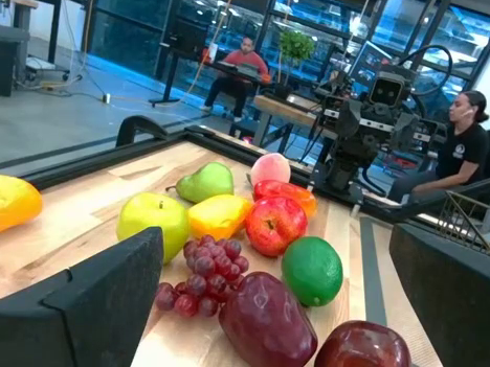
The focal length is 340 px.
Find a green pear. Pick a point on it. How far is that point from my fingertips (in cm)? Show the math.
Where the fingertips would meet: pixel (277, 241), depth ≈ 11.0 cm
Green pear: pixel (208, 183), depth ≈ 50.3 cm
Forward = object depth − fingertip depth = 50.3 − 11.0 = 39.3 cm
Right of the fingertips ≈ -6.5 cm
Down from the fingertips ≈ -1.8 cm
Straight-line distance = √(forward² + right² + down²) = √(39.3² + (-6.5)² + (-1.8)²) = 39.9 cm
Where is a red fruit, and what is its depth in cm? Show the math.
Position in the image: (276, 221)
Opposite edges: (251, 243), (296, 202)
Span in pixels = √((296 − 251)² + (243 − 202)²) = 61 px
Physical span ≈ 8.1 cm
Depth = focal length × physical span ÷ span in pixels = 340 × 8.1 ÷ 61 = 45.1 cm
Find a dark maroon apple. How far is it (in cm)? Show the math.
Position in the image: (362, 344)
Opposite edges: (324, 343), (405, 343)
Span in pixels = 405 − 324 = 81 px
Physical span ≈ 6.2 cm
Depth = focal length × physical span ÷ span in pixels = 340 × 6.2 ÷ 81 = 26.0 cm
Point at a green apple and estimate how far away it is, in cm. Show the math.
Position in the image: (151, 209)
Opposite edges: (123, 207), (186, 240)
Span in pixels = √((186 − 123)² + (240 − 207)²) = 71 px
Physical span ≈ 7.4 cm
Depth = focal length × physical span ÷ span in pixels = 340 × 7.4 ÷ 71 = 35.4 cm
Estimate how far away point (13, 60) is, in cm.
291.5
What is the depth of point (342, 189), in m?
0.746
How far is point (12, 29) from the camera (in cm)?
293.7
